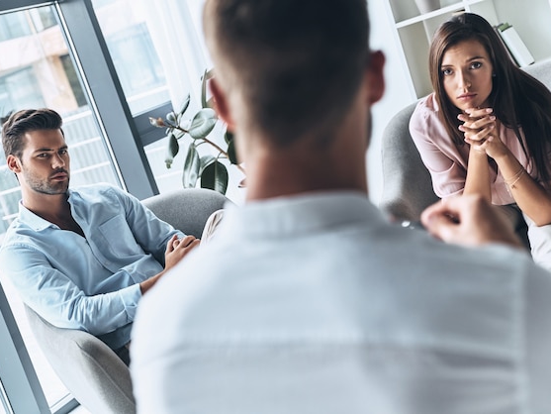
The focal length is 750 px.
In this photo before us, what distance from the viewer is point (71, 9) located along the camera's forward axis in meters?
3.91

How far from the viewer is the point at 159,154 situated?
14.4ft

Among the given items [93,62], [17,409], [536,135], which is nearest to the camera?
[536,135]

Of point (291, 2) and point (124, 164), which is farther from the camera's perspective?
point (124, 164)

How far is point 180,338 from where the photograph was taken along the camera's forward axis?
665mm

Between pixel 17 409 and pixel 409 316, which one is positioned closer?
pixel 409 316

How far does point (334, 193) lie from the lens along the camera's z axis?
683mm

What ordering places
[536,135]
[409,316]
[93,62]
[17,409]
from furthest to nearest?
[93,62]
[17,409]
[536,135]
[409,316]

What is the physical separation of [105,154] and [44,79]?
522mm

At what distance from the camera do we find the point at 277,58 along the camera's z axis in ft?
2.26

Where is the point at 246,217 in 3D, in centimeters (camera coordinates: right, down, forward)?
(-3, 1, 69)

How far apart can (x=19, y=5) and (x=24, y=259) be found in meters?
1.66

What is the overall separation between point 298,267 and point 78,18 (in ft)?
11.7

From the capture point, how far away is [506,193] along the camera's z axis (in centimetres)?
261

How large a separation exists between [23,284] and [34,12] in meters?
1.88

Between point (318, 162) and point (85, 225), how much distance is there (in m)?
2.20

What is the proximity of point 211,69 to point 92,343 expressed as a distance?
1948mm

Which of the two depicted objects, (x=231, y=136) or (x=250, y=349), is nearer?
(x=250, y=349)

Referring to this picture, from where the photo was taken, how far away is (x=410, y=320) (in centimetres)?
60

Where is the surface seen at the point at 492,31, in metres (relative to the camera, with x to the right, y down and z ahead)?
(0.73, -0.59, 2.55)

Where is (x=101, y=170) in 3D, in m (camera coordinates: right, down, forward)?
(-0.95, -0.20, 4.09)

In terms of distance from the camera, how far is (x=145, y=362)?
69 cm

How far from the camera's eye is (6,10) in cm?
357
